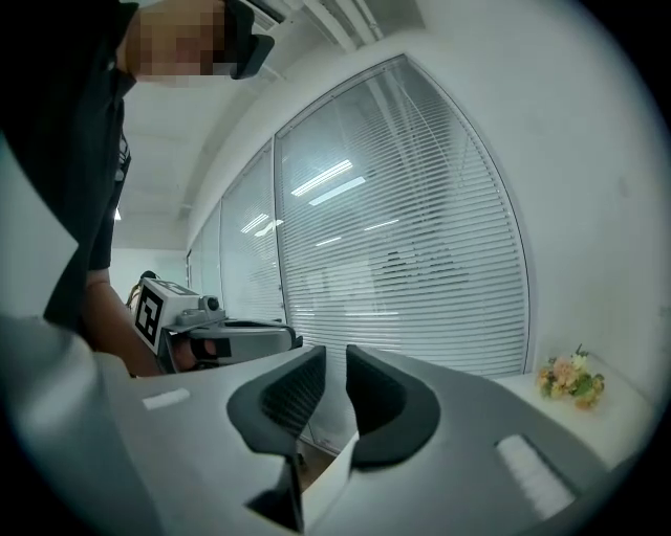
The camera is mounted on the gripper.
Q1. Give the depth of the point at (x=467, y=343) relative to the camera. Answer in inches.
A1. About 16.4 in.

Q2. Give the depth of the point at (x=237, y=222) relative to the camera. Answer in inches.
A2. About 54.1 in.

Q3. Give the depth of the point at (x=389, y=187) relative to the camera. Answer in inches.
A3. About 24.0 in.

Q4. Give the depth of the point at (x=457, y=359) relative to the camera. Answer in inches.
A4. About 16.8 in.

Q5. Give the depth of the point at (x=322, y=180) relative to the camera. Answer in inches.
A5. About 31.7 in.

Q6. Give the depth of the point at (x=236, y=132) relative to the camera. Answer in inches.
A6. About 67.3 in.

